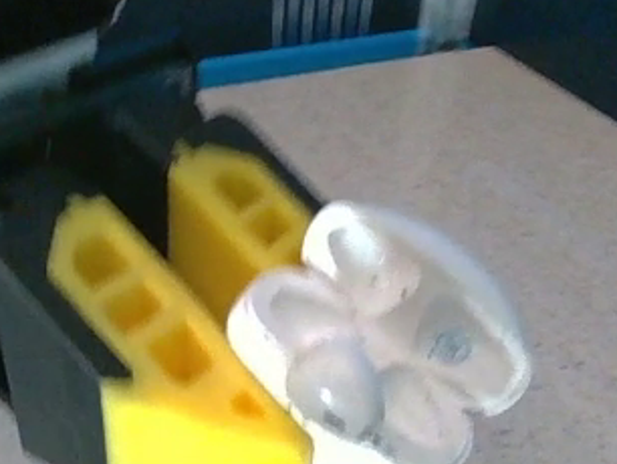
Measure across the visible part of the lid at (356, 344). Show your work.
True span ≈ 4.6 cm
Opposite edges: (278, 270), (468, 451)
Span in pixels = √((468 − 278)² + (451 − 270)²) = 262 px
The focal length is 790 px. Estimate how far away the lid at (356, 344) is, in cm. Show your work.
Distance from the camera = focal length × true span / span in pixels = 790 × 4.6 / 262 = 13.9 cm
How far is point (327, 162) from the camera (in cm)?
66.5
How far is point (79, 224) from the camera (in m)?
0.145
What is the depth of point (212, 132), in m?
0.172
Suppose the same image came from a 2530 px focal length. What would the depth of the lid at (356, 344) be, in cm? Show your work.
Distance from the camera = focal length × true span / span in pixels = 2530 × 4.6 / 262 = 44.4 cm
